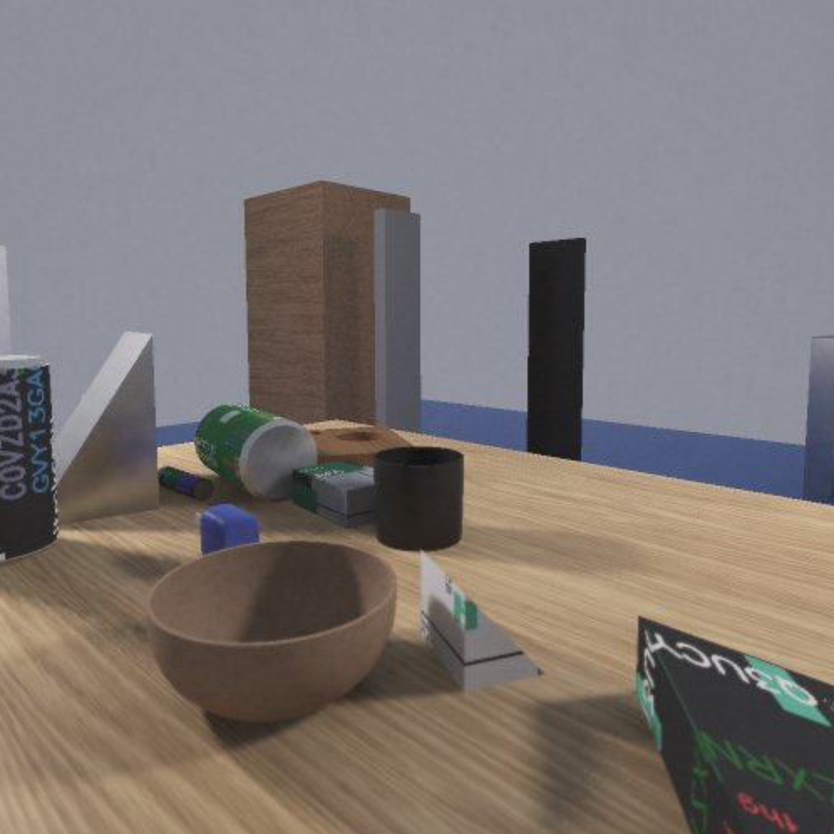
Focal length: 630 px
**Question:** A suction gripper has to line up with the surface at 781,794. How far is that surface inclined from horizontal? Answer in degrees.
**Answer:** Roughly 18 deg

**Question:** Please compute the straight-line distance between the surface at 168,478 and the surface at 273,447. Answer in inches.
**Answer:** Roughly 4.2 in

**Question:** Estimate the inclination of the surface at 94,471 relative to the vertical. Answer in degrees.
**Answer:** Roughly 0 deg

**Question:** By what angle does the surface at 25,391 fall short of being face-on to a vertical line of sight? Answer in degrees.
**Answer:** Roughly 90 deg

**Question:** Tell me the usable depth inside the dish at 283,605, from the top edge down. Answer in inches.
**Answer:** Roughly 1.4 in

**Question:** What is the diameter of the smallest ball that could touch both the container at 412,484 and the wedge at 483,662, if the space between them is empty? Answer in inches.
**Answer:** Roughly 3.7 in

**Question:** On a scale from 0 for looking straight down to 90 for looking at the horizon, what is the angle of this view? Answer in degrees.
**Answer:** Roughly 81 deg

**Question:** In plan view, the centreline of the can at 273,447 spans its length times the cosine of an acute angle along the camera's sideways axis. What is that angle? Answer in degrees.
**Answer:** Roughly 54 deg

